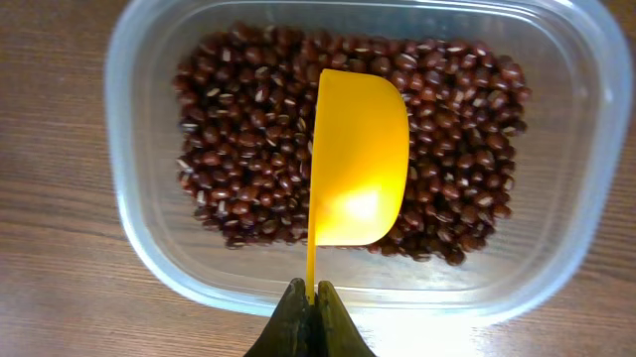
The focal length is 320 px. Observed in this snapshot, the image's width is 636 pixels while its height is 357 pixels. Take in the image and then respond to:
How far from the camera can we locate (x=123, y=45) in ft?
0.541

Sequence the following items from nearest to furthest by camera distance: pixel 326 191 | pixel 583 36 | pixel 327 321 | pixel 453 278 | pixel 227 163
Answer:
pixel 327 321, pixel 326 191, pixel 227 163, pixel 583 36, pixel 453 278

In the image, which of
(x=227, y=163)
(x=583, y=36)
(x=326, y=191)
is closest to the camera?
(x=326, y=191)

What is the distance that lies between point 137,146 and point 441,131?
0.527 feet

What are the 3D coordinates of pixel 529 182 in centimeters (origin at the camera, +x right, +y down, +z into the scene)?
(11.8, 0.3, 17.6)

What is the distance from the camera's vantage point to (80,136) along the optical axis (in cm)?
18.3

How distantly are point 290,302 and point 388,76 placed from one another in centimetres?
9.4

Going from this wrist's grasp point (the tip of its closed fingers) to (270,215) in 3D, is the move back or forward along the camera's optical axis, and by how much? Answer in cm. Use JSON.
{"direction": "forward", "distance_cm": 4.3}

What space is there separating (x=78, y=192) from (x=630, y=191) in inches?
12.42

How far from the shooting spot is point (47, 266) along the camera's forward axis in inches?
8.08

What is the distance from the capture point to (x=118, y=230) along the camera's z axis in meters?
0.197

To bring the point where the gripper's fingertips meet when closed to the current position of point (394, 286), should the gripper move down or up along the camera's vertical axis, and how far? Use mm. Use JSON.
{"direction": "down", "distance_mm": 31}

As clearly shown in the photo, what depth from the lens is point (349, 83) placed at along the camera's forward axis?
10.8cm

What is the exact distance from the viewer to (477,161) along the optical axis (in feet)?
0.435

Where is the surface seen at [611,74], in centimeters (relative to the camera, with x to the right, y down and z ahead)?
(14.9, -5.2, 16.1)

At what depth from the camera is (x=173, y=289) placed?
205 millimetres

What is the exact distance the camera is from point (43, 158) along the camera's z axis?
0.615ft

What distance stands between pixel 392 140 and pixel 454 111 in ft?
0.149

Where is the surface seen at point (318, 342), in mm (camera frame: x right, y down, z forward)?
(1, 37, 72)

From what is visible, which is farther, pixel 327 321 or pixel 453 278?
pixel 453 278

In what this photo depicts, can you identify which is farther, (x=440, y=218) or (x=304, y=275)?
(x=304, y=275)

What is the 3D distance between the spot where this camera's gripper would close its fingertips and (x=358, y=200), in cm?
3.1

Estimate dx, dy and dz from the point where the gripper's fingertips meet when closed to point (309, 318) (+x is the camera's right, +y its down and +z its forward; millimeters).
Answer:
(-1, -1, -18)

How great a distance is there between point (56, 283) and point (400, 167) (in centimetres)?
23.4

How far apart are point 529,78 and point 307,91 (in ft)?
0.389

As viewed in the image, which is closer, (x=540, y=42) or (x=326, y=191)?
(x=326, y=191)

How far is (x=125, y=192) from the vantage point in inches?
7.37
